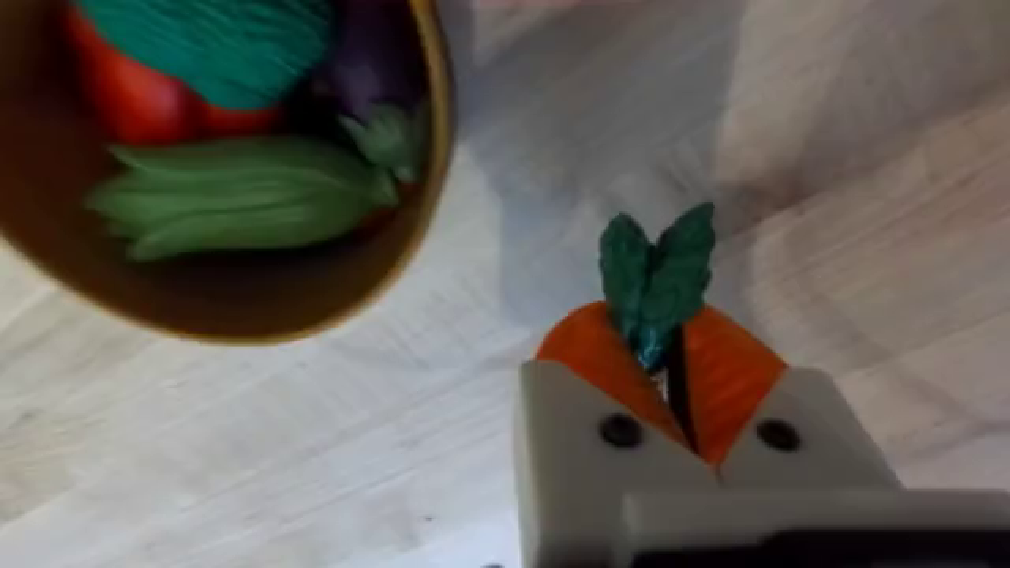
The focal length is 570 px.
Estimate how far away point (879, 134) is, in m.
0.22
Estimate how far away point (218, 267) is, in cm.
19.6
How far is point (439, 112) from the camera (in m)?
0.13
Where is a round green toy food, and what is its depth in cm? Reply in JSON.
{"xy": [240, 46], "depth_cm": 13.4}
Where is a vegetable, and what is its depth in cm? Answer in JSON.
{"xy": [243, 194], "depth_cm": 17.7}
